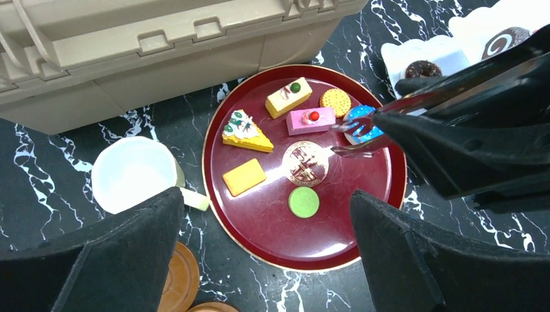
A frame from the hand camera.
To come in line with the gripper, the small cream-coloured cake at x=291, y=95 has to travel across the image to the left.
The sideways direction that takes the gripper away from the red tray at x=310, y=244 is left.
